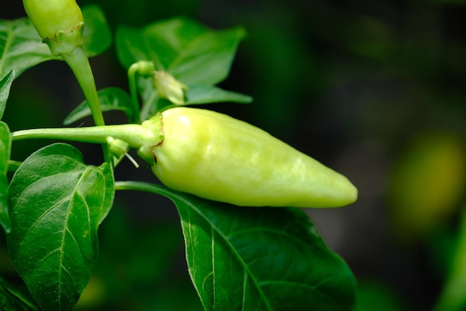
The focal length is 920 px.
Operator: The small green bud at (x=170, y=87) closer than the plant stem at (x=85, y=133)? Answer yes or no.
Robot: No.
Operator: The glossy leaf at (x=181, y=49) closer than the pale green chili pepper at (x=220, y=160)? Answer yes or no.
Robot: No.
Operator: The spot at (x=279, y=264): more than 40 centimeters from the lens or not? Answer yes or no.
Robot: No.
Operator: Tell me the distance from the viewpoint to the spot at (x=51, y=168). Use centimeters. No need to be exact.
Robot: Estimated at 16 centimeters.
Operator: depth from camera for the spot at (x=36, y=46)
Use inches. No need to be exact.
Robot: 7 inches or so.
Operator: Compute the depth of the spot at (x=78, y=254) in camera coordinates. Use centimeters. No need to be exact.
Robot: Close to 16 centimeters.
